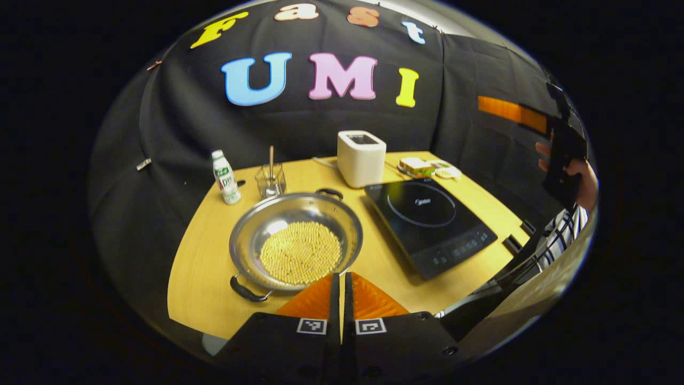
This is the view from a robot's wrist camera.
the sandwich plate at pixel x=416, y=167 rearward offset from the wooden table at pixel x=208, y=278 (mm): 353
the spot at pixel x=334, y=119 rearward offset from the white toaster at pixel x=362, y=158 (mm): 288
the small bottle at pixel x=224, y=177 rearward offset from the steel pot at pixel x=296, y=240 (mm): 73
